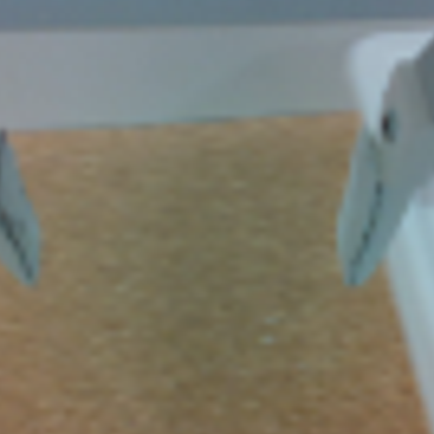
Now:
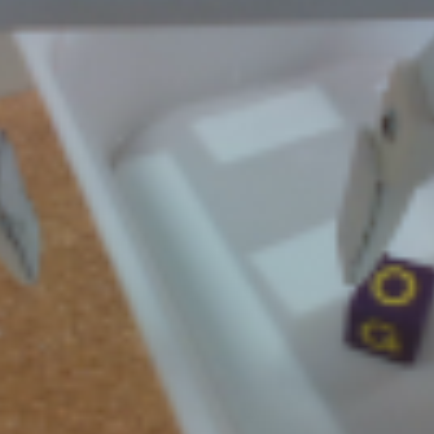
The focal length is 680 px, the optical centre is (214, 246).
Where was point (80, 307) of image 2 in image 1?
[341, 336]
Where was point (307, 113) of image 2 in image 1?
out of view
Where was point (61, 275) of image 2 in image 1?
[327, 299]
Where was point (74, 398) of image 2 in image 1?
[325, 421]
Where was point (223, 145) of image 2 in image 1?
out of view
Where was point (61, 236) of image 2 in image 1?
[332, 262]
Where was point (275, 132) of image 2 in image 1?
out of view
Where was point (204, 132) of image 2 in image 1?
out of view
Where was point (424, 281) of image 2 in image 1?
out of view
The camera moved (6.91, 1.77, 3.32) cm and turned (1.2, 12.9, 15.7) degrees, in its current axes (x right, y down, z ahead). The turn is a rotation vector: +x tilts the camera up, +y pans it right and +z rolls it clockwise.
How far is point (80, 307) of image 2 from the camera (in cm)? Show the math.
Same point in image 1: (341, 336)
Lens distortion: small
Corrected for the turn = (341, 336) rotated by (-1.2, -12.9, -15.7) degrees = (210, 332)
Shift in x = 210 - 80 = 130 px
Pixels from centre = 210 - 214 = -4 px
Depth = (focal length · move right - pixels from centre · move ahead) / shift = (680 · 6.91 - (-4) · 3.32) / 130 = (4698.8 - (-13.28)) / 130 = 4712.08 / 130 = 36.2 cm
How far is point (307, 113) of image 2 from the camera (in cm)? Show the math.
Same point in image 1: out of view, so can't triangulate
Estimated depth ≈ 47.2 cm
